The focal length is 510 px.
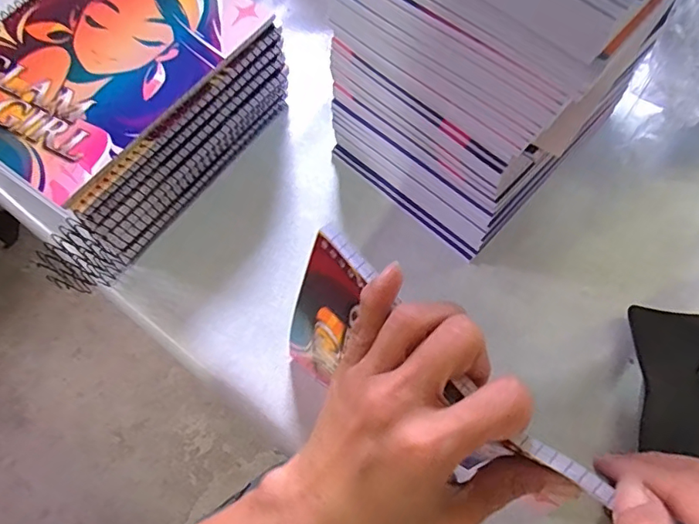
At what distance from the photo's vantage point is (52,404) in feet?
3.552

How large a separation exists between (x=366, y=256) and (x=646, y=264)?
0.708 feet

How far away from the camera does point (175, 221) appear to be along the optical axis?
403mm

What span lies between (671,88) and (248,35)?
1.035 ft

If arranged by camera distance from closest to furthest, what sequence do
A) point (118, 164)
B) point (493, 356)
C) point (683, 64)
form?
point (118, 164)
point (493, 356)
point (683, 64)

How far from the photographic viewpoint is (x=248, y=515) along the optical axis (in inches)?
9.23

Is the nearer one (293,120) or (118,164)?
(118,164)

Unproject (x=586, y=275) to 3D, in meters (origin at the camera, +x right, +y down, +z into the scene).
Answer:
(0.182, 0.012, 0.391)

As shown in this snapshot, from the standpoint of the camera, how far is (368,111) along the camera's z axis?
14.62 inches

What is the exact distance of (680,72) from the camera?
39.2 cm

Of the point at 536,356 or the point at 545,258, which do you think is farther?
the point at 545,258

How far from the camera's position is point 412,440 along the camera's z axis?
18.9cm

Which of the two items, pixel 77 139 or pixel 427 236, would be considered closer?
pixel 77 139

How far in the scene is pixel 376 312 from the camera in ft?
0.713

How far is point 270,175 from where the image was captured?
0.428m

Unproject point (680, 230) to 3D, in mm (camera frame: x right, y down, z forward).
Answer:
(262, -23, 407)

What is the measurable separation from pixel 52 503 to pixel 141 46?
3.431 feet

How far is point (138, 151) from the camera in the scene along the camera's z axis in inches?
12.83

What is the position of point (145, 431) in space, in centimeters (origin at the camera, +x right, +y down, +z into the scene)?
(-45.1, 37.7, 108.4)

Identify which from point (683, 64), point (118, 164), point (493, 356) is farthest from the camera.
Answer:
point (683, 64)

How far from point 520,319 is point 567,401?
0.065 m

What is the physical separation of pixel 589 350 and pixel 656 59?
22.2 cm

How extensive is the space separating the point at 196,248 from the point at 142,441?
0.862 metres
